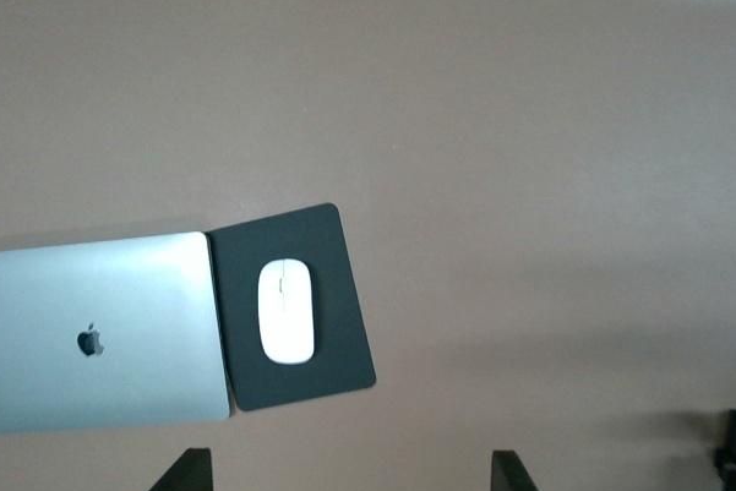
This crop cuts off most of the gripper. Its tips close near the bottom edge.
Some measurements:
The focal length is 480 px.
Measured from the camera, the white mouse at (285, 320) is fifty-one centimetres away.
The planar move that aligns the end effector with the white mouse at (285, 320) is nine centimetres left and one centimetre up.
